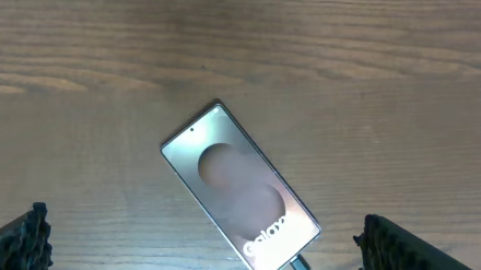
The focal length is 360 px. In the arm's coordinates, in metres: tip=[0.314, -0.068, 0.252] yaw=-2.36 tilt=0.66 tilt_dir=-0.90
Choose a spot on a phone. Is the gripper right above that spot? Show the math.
Phone: pixel (264, 220)
Going straight down, the gripper lands at: (189, 195)
Error right in the picture ≈ 0.074 m
Error up in the picture ≈ -0.022 m
Picture right, in the arm's axes = (cos(yaw), sin(yaw)) = (cos(-2.36), sin(-2.36)) = (-0.710, -0.704)
Picture up, in the arm's axes = (-sin(yaw), cos(yaw)) = (0.704, -0.710)
Move = error right × picture right + error up × picture up = 0.074 × (-0.710, -0.704) + (-0.022) × (0.704, -0.710) = (-0.068, -0.036) m
Target = tip + move = (0.314, -0.068) + (-0.068, -0.036) = (0.246, -0.104) m
Length of the move = √((-0.068)² + (-0.036)²) = 0.077 m
Lined up (within 0.02 m)? 0.077 ≥ 0.02, so no
